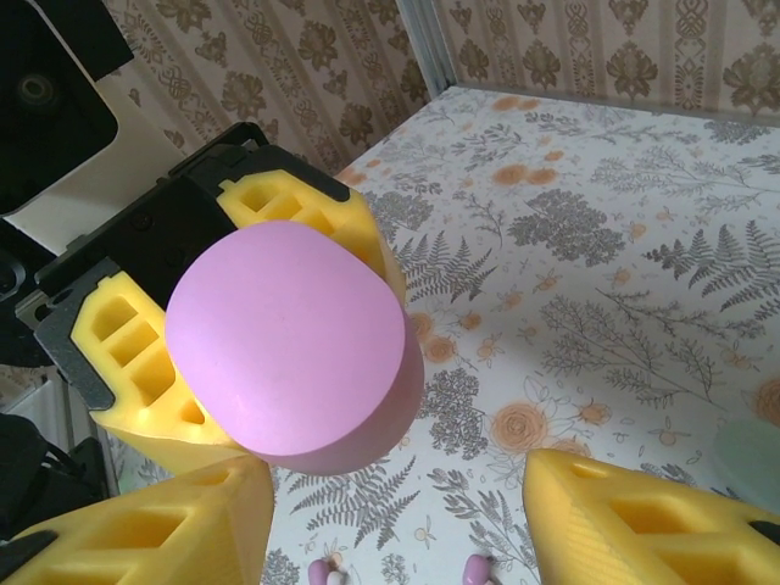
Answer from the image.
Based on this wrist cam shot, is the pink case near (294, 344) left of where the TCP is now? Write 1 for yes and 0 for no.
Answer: 1
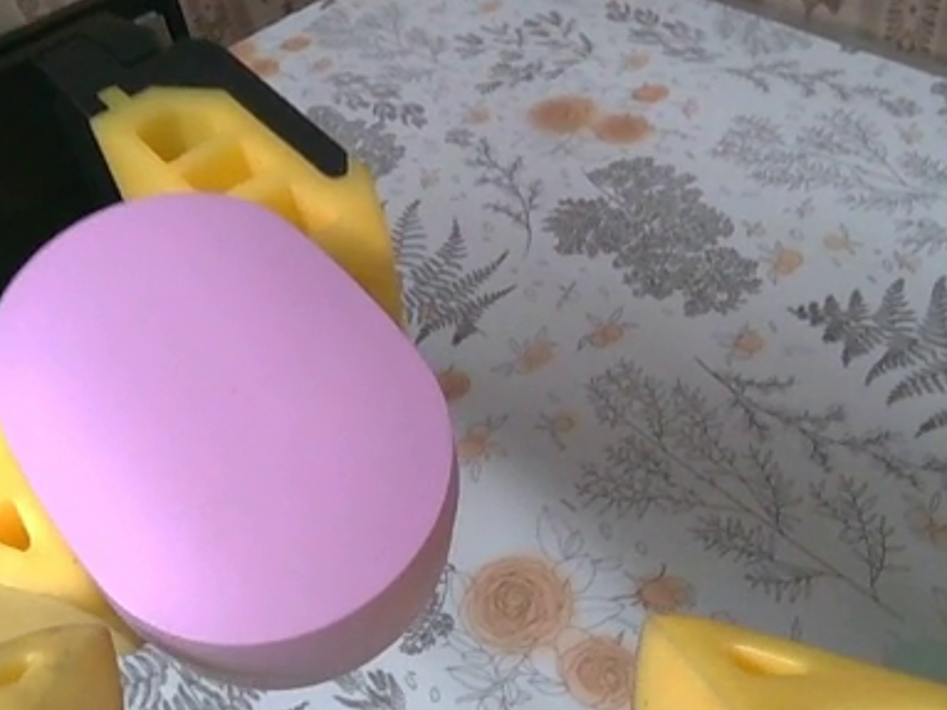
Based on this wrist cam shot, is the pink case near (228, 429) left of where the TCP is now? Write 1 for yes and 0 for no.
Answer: 1
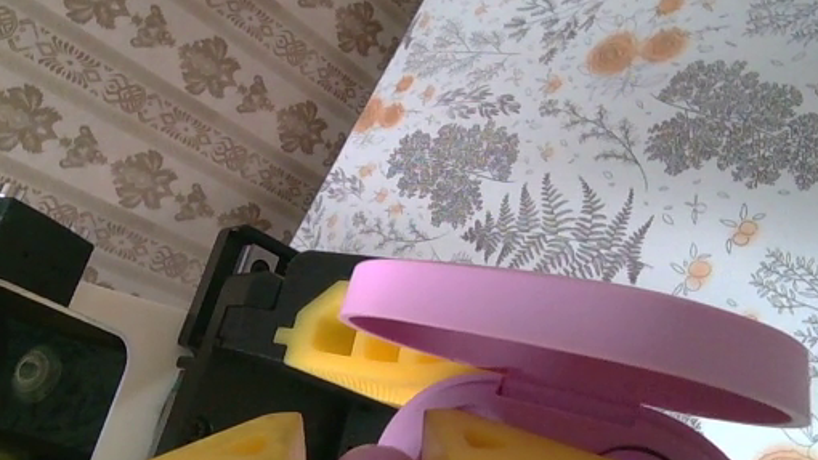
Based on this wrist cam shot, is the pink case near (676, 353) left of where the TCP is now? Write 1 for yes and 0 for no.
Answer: 0
